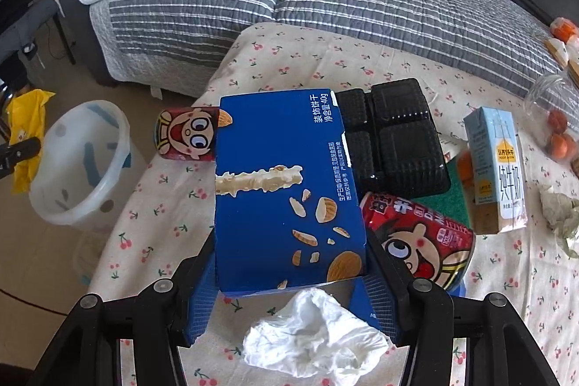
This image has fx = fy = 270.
Next: the red cartoon can seen at (186, 135) or the blue biscuit box seen at (287, 189), which is closer to the camera?
Answer:
the blue biscuit box
the blue biscuit box seen at (287, 189) how wide
[inches]
Answer:
2.2 inches
